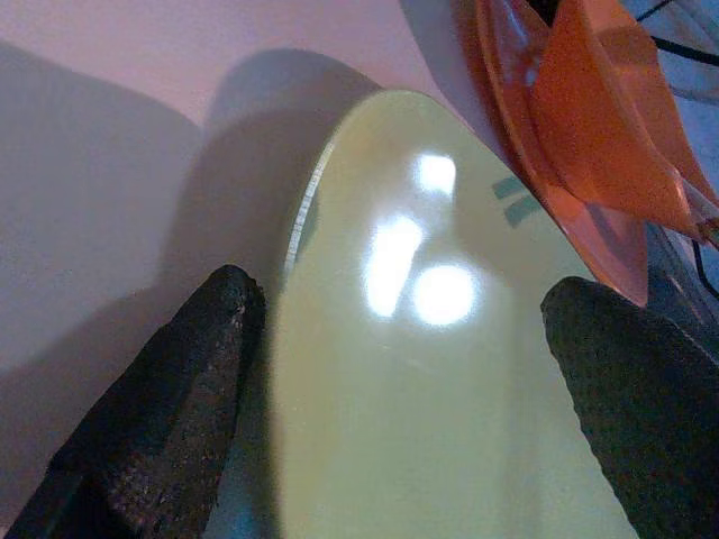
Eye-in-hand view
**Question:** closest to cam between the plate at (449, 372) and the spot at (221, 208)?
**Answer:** The spot at (221, 208)

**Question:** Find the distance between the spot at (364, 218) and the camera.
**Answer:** 13.2 cm

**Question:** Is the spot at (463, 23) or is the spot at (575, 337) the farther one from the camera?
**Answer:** The spot at (463, 23)

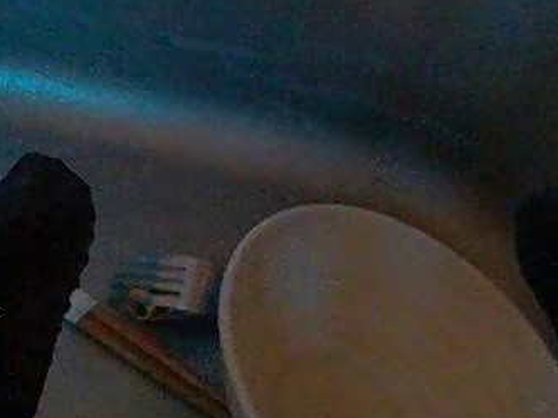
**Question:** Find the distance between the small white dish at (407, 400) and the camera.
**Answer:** 29.2 cm

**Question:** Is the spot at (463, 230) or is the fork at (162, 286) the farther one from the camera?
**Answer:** The spot at (463, 230)

